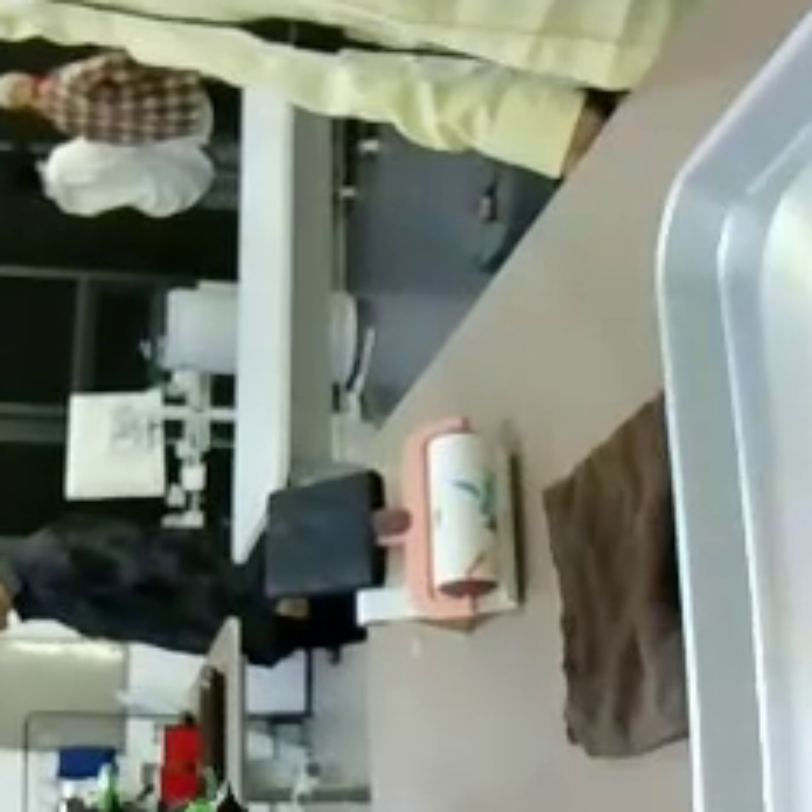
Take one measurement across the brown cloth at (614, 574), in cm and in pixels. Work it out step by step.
True size ~ 16.3 cm
Edges: (603, 447), (631, 754)
Apparent size = sqrt((631 - 603)**2 + (754 - 447)**2) = 308 px
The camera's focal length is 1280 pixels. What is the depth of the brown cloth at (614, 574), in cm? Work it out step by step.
Distance from the camera = focal length * true size / apparent size = 1280 * 16.3 / 308 = 67.7 cm
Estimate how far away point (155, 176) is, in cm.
556.0
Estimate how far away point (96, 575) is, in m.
2.662
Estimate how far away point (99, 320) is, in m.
6.707
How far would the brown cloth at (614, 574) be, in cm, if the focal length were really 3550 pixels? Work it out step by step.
Distance from the camera = focal length * true size / apparent size = 3550 * 16.3 / 308 = 187.9 cm
